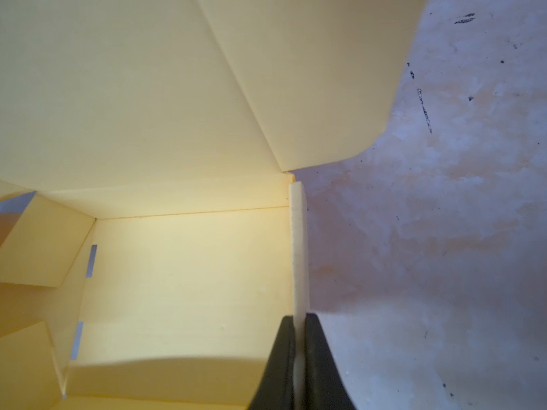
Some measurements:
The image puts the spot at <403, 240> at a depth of 16.3 centimeters.
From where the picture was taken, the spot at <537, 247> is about 13.2 centimeters away.
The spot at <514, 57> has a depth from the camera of 16.5 centimeters.
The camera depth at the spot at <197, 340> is 13.4 centimeters.
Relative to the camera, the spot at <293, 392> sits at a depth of 6.1 centimeters.
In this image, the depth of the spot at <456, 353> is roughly 13.5 centimeters.
